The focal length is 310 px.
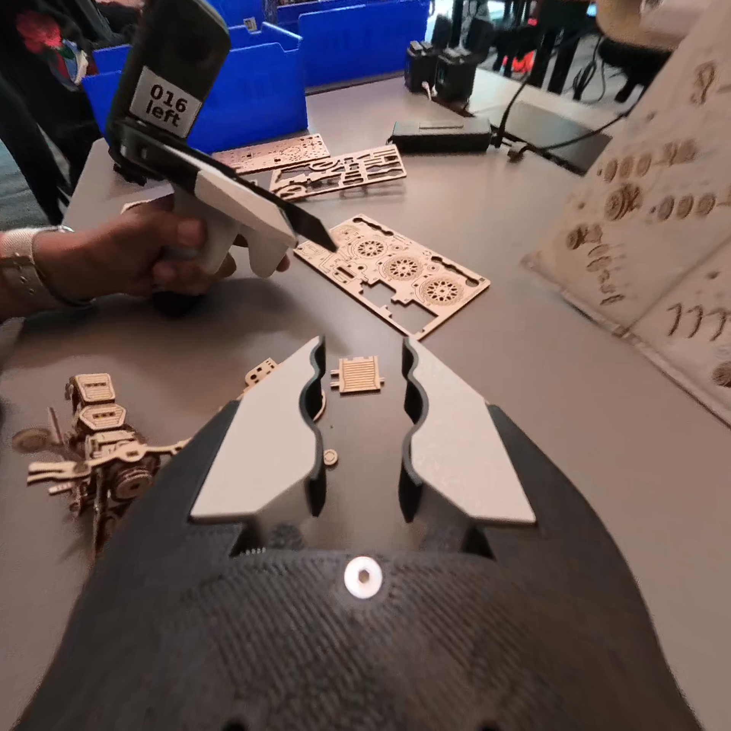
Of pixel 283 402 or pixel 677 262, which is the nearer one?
pixel 283 402

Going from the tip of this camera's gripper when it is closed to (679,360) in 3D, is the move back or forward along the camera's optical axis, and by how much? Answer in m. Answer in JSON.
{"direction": "forward", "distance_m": 0.035}

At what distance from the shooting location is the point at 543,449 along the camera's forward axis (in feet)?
0.564

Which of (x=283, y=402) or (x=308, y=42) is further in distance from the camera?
(x=308, y=42)

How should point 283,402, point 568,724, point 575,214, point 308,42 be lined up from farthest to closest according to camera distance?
point 308,42 > point 575,214 > point 283,402 > point 568,724

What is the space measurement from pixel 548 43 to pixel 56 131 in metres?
2.473

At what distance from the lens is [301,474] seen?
0.232ft

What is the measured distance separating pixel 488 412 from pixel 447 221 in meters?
0.282

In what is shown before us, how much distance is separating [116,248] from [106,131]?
83 millimetres

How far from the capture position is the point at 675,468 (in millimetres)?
161

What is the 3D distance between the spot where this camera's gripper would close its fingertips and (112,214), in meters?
0.417

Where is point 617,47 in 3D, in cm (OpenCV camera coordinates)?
(121.1, -152.9, 147.3)

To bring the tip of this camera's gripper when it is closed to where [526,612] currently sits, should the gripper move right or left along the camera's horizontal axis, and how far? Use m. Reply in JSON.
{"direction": "right", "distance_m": 0.024}

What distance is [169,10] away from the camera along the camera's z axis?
7.14 inches

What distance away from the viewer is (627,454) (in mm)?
167

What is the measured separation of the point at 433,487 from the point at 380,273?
0.229 meters

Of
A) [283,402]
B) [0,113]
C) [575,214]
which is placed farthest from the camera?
[0,113]

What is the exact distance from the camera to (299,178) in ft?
1.256

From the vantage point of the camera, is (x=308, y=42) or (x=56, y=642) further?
(x=308, y=42)

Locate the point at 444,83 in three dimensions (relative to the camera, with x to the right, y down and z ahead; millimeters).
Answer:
(135, -483, 525)

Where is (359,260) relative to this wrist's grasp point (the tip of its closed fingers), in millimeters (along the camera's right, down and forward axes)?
(-5, -82, 131)

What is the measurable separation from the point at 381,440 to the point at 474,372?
0.079 m

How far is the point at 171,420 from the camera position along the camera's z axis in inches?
7.89

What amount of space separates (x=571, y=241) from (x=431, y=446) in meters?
0.221

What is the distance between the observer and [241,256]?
30.4 cm

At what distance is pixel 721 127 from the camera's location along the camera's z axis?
0.159 metres

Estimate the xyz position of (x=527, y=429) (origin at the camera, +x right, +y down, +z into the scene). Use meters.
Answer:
(0.095, 0.037, 0.179)
